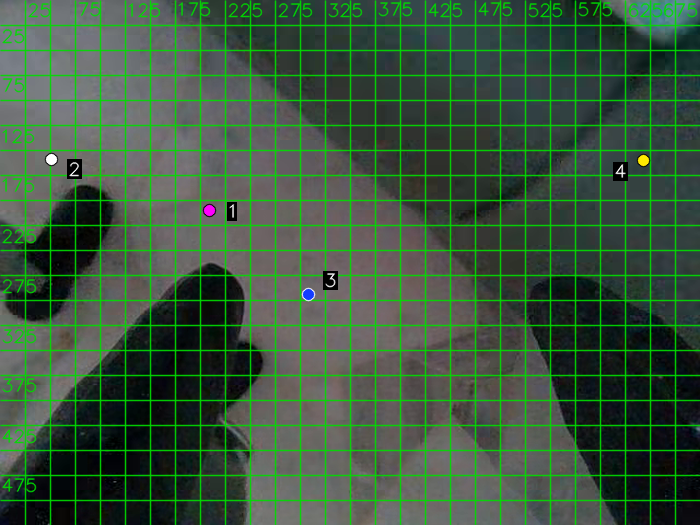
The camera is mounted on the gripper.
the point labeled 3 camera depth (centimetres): 68
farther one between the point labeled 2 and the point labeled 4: point labeled 2
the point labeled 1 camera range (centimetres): 65
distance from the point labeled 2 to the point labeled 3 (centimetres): 41
